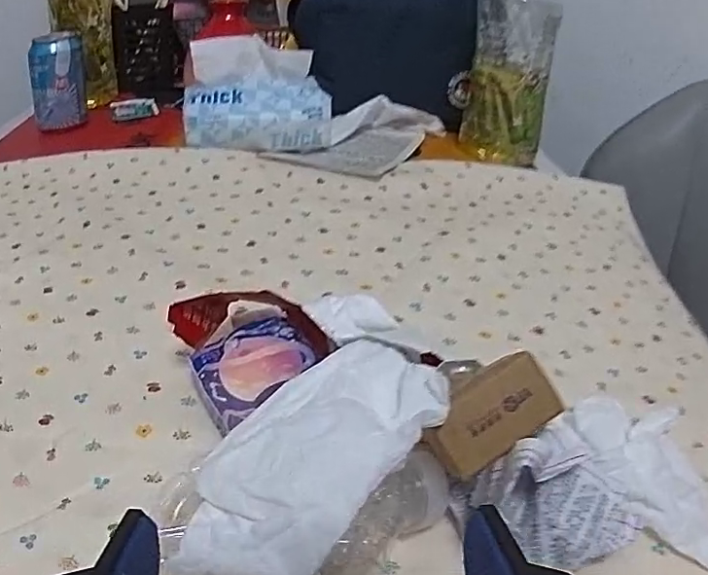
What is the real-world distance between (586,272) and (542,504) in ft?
0.885

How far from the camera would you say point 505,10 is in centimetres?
53.8

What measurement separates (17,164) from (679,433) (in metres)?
0.595

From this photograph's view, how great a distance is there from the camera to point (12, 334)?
306mm

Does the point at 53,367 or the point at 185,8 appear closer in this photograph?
the point at 53,367

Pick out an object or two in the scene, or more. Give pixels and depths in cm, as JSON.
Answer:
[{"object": "red wrapper", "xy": [215, 313], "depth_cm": 29.0}, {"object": "navy bag", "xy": [387, 26], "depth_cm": 61.6}, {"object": "small brown carton", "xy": [492, 411], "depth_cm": 20.3}, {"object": "tissue box", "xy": [255, 108], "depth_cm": 54.0}]

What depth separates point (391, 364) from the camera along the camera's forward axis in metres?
0.214

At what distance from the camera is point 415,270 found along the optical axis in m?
0.398

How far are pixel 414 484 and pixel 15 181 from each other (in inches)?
18.84

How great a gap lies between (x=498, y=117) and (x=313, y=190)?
0.228 meters

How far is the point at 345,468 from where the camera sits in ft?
0.556

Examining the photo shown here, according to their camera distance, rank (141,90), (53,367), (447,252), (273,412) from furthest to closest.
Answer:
(141,90) > (447,252) > (53,367) > (273,412)

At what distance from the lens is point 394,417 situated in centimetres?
19.0

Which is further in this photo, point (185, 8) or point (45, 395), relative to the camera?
point (185, 8)

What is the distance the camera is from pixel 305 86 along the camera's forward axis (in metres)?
0.563

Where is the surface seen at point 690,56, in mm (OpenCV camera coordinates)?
(651, -464, 970)

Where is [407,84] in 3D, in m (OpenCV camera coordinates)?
(0.061, -0.229, 0.644)

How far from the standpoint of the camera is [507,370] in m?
0.207
